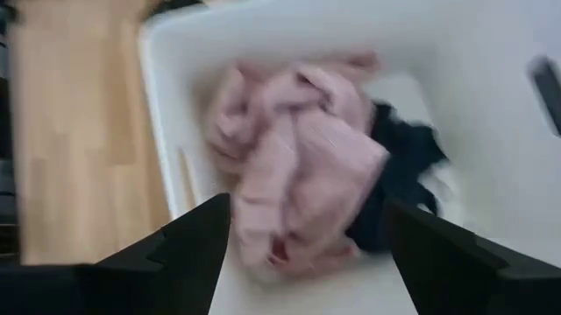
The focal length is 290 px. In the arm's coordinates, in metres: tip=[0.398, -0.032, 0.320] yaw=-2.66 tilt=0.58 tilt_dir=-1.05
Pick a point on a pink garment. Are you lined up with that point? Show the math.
Pink garment: pixel (291, 114)
Spot straight below the gripper: (296, 217)
Error right in the image ≈ -0.005 m
Error up in the image ≈ 0.100 m
Image right, in the arm's axes = (cos(yaw), sin(yaw)) = (cos(-2.66), sin(-2.66)) = (-0.886, -0.463)
Image up, in the arm's axes = (-sin(yaw), cos(yaw)) = (0.463, -0.886)
Move = error right * image right + error up * image up = -0.005 * (-0.886, -0.463) + 0.100 * (0.463, -0.886) = (0.051, -0.086) m
New position = tip + move = (0.398, -0.032) + (0.051, -0.086) = (0.449, -0.118) m
Distance to move = sqrt(0.051^2 + (-0.086)^2) = 0.100 m
Lined up (within 0.02 m)? 0.100 >= 0.02, so no
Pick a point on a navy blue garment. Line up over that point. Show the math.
Navy blue garment: pixel (408, 140)
Spot straight below the gripper: (296, 217)
Error right in the image ≈ 0.148 m
Error up in the image ≈ 0.102 m
Image right, in the arm's axes = (cos(yaw), sin(yaw)) = (cos(-2.66), sin(-2.66)) = (-0.886, -0.463)
Image up, in the arm's axes = (-sin(yaw), cos(yaw)) = (0.463, -0.886)
Move = error right * image right + error up * image up = 0.148 * (-0.886, -0.463) + 0.102 * (0.463, -0.886) = (-0.084, -0.159) m
New position = tip + move = (0.398, -0.032) + (-0.084, -0.159) = (0.314, -0.191) m
Distance to move = sqrt((-0.084)^2 + (-0.159)^2) = 0.180 m
Lined up before moving (within 0.02 m)? 0.180 >= 0.02, so no
